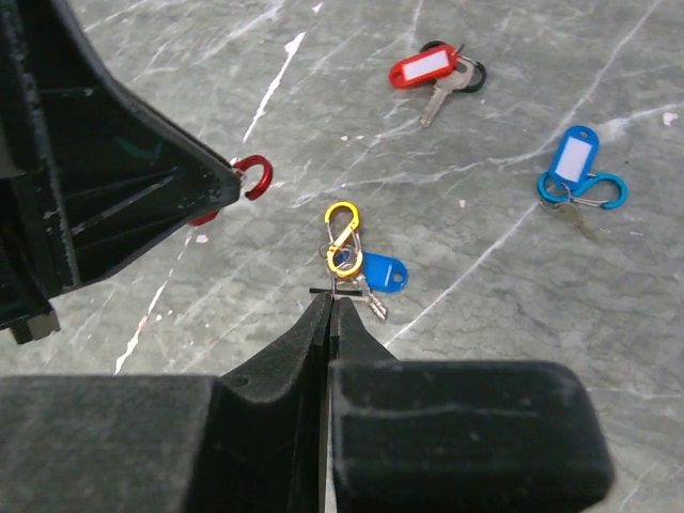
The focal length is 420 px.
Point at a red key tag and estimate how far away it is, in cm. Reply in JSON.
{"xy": [435, 63], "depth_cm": 28.5}
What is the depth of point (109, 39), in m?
0.350
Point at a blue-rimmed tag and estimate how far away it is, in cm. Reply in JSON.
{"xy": [571, 168], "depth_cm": 25.6}
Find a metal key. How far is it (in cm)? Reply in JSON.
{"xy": [456, 80], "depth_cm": 28.5}
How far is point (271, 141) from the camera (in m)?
0.303
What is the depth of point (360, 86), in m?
0.303
